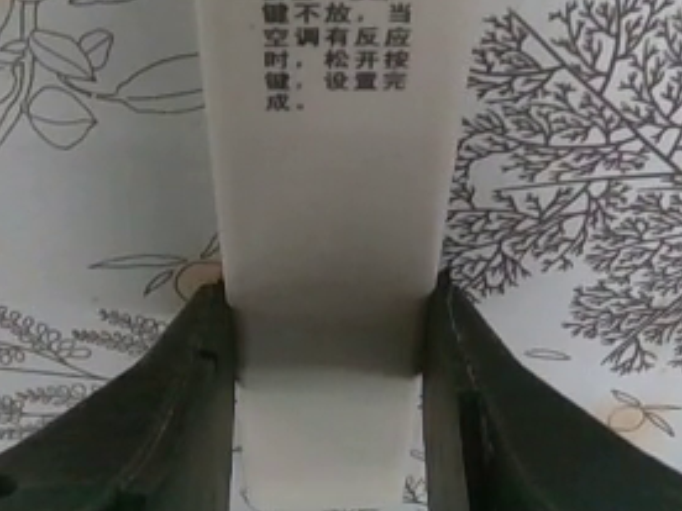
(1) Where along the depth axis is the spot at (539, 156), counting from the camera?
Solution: 13.6 centimeters
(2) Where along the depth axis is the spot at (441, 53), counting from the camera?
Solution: 10.2 centimeters
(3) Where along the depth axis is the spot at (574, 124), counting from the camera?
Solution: 13.3 centimeters
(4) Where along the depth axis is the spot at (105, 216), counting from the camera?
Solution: 14.2 centimeters
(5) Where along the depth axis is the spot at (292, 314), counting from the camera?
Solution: 13.7 centimeters
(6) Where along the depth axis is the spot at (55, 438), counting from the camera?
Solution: 8.8 centimeters
